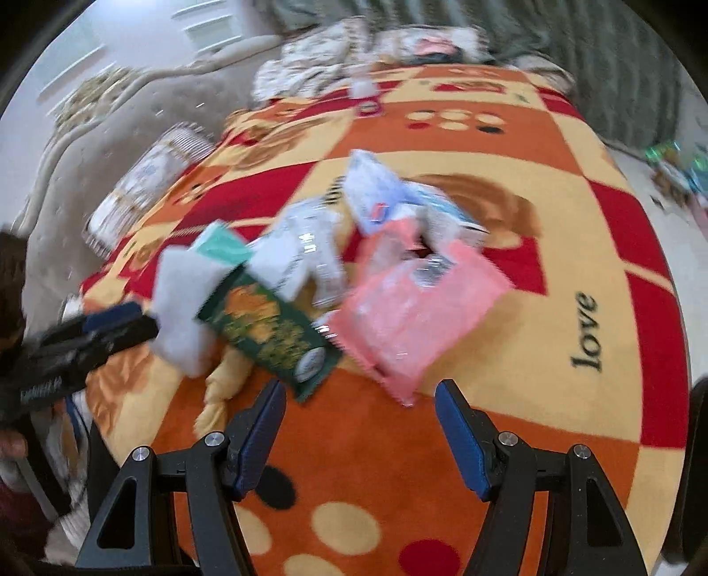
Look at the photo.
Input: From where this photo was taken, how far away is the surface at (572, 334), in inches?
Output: Close to 5.1 inches.
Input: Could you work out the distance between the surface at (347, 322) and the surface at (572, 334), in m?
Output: Estimated: 0.142 metres.
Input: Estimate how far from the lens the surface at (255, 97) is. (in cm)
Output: 107.5 centimetres or so.
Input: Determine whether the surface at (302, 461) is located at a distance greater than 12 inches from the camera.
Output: No.
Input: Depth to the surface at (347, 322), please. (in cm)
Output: 15.5 centimetres, roughly.
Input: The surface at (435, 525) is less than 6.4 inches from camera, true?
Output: Yes.
